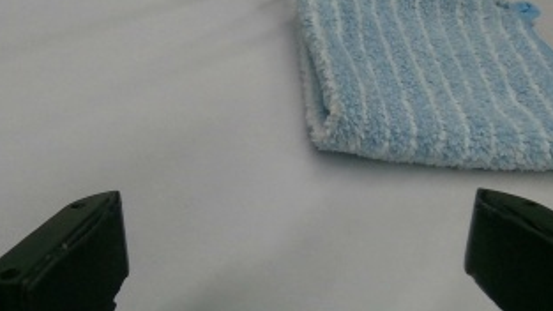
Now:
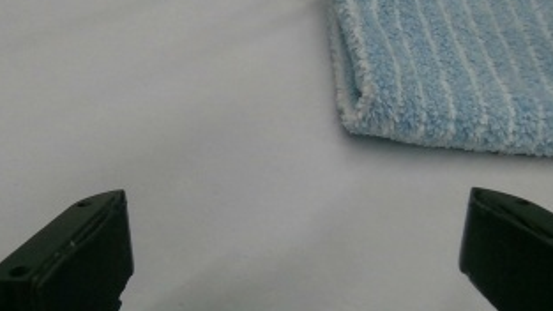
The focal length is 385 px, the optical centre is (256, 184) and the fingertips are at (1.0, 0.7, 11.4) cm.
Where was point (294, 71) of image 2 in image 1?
[265, 89]
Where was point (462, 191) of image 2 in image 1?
[424, 204]
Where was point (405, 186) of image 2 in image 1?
[371, 199]
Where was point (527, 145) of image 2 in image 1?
[483, 159]
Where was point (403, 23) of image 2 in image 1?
[367, 46]
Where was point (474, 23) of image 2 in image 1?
[431, 46]
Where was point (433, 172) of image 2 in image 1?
[398, 186]
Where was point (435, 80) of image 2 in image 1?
[397, 100]
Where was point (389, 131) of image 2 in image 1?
[356, 147]
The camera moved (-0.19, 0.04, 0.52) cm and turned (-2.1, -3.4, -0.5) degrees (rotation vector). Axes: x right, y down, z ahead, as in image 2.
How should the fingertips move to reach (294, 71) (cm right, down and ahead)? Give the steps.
In image 1: (265, 89)
Lens distortion: small
Without the rotation = (265, 89) rotated by (2.1, 3.4, 0.5) degrees = (289, 74)
Shift in x = 289 - 294 = -5 px, too small to triangulate
Depth by eye ~ 20.2 cm
Right of the camera = (x - centre x) * depth / focal length = (294 - 256) * 20.2 / 385 = 2.0 cm
Down from the camera = (y - centre y) * depth / focal length = (71 - 184) * 20.2 / 385 = -5.9 cm
Offset = (right, down, depth) - fingertips = (2.0, -5.9, 20.2) - (1.0, 0.7, 11.4) = (1.0, -6.6, 8.8) cm
Between the fingers? no
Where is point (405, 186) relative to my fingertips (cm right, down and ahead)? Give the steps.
In image 1: (371, 199)
Lens distortion: small
Without the rotation = (371, 199) rotated by (2.1, 3.4, 0.5) degrees = (396, 186)
Shift in x = 396 - 405 = -9 px, too small to triangulate
Depth by eye ~ 16.4 cm
Right of the camera = (x - centre x) * depth / focal length = (405 - 256) * 16.4 / 385 = 6.3 cm
Down from the camera = (y - centre y) * depth / focal length = (186 - 184) * 16.4 / 385 = 0.1 cm
Offset = (right, down, depth) - fingertips = (6.3, 0.1, 16.4) - (1.0, 0.7, 11.4) = (5.3, -0.6, 5.0) cm
Between the fingers? no
